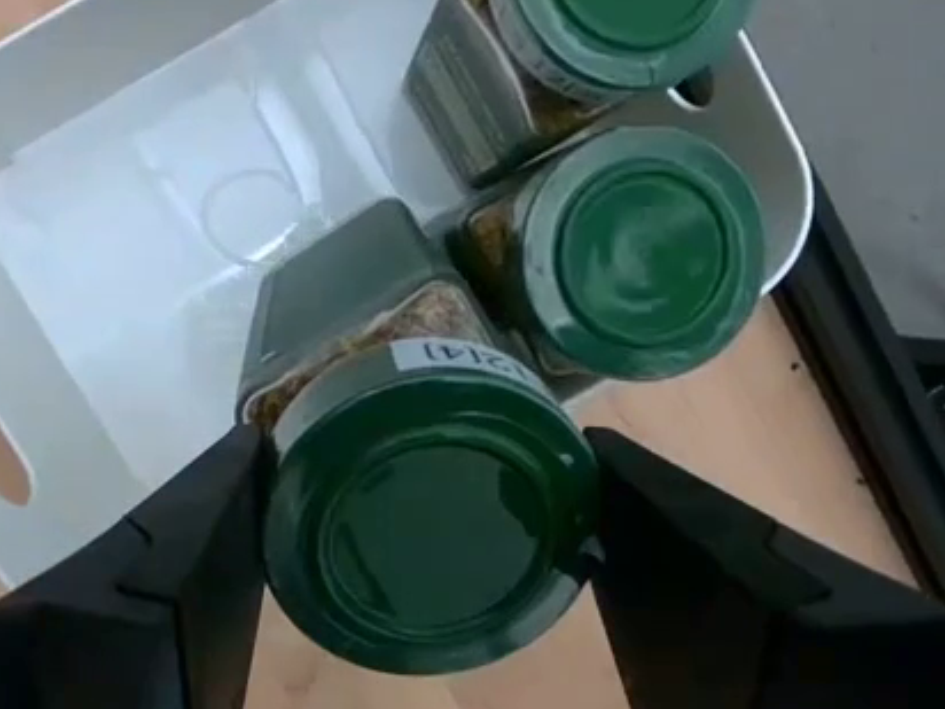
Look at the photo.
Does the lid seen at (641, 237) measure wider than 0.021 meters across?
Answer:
yes
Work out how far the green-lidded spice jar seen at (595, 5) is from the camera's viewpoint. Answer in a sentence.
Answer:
It's roughly 0.127 meters from the lens.
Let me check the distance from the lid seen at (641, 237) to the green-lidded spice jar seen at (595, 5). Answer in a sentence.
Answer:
It's about 0.041 meters.
